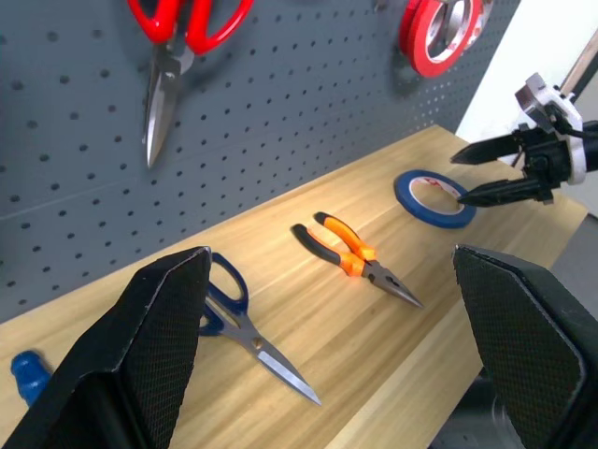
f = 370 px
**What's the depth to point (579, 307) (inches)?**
2.7 inches

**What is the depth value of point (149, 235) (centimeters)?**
35.0 centimeters

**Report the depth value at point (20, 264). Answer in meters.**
0.277 meters

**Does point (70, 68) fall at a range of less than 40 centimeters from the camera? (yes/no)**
Yes

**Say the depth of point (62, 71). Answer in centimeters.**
21.8 centimeters

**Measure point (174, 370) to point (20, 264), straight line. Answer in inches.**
10.7 inches

